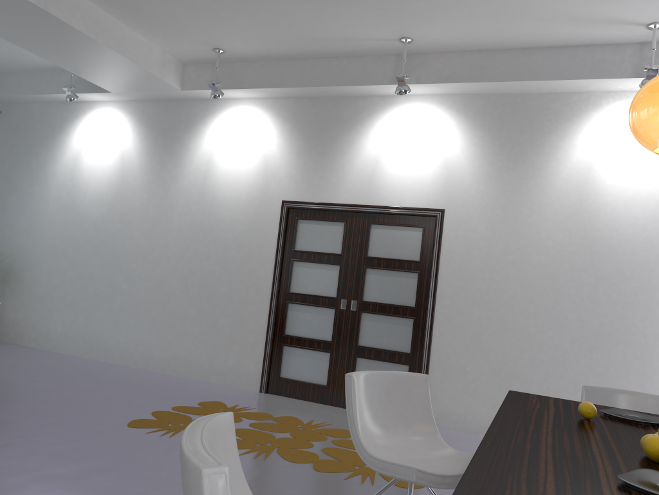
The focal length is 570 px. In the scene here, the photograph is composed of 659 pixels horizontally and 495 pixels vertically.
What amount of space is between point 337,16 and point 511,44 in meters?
1.57

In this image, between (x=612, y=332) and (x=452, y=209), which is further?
(x=452, y=209)

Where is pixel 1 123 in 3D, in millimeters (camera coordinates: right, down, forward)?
(-4532, -1712, 7889)

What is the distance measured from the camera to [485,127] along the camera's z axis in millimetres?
5470

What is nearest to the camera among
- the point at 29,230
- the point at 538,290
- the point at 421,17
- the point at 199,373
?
the point at 421,17

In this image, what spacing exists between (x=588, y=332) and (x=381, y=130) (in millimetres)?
2741

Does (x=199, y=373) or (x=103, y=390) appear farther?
(x=199, y=373)

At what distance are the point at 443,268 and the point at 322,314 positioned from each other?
53.1 inches

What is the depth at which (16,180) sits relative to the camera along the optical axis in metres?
7.67

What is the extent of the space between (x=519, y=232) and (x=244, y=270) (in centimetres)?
290

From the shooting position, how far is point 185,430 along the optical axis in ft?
4.76

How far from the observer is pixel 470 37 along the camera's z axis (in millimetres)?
5023

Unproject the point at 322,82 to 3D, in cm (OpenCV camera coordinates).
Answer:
(-8, -168, 582)

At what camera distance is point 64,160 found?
7396 mm

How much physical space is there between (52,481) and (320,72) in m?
4.35

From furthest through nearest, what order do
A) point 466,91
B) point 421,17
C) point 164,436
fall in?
point 466,91, point 421,17, point 164,436

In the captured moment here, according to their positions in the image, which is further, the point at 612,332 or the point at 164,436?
the point at 612,332

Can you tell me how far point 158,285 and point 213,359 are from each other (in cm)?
113

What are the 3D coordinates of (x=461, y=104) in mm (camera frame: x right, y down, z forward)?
(1286, -1393, 5578)

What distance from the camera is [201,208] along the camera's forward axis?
6.56m

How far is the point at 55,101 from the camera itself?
7502 mm

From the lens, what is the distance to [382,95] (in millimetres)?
5877

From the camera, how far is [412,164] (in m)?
5.70
